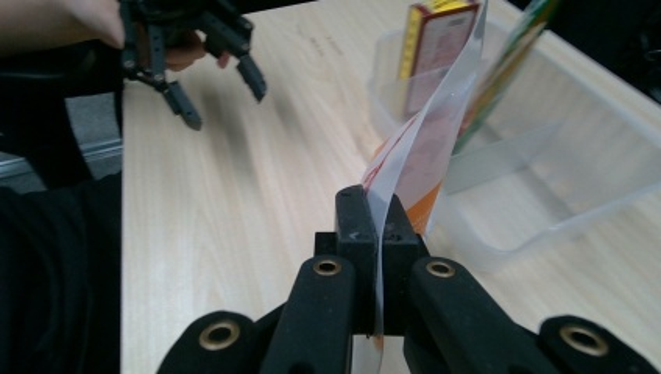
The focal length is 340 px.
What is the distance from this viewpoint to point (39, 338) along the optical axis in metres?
0.28

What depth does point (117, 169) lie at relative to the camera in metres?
1.23

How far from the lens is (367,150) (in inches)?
14.23

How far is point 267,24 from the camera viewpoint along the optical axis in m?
0.52

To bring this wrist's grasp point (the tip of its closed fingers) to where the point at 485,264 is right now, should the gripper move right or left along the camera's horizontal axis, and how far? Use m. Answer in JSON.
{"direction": "right", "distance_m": 0.112}

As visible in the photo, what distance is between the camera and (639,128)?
0.803 feet

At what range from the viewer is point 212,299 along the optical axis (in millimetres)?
270

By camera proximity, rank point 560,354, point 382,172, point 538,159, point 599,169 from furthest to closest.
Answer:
1. point 538,159
2. point 599,169
3. point 382,172
4. point 560,354

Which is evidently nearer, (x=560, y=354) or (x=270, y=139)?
(x=560, y=354)

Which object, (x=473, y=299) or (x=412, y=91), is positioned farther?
(x=412, y=91)

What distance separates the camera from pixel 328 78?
439 mm

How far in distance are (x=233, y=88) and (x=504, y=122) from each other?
1.066 ft

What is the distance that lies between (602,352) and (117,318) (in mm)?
376

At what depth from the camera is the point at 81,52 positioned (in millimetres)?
416

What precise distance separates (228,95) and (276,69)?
77mm

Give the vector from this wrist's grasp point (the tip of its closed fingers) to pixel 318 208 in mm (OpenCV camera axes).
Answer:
(-19, 10, 208)

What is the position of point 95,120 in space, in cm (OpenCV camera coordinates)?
(-93.4, -27.1, 134.3)

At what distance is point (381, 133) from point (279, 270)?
0.18 metres

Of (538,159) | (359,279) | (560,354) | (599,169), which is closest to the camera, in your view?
(560,354)

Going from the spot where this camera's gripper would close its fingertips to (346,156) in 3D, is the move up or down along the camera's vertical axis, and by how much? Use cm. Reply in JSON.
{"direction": "up", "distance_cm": 4.2}

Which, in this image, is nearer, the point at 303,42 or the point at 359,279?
the point at 359,279

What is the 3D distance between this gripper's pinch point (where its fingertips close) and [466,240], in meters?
0.18

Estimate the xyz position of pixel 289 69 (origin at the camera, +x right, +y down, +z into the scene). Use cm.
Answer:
(-5.4, -16.0, 45.3)

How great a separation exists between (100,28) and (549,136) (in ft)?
1.43

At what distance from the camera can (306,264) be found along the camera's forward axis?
0.238ft

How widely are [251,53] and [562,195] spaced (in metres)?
0.42

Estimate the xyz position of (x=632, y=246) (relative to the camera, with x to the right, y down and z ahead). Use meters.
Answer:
(0.263, 0.051, 0.292)
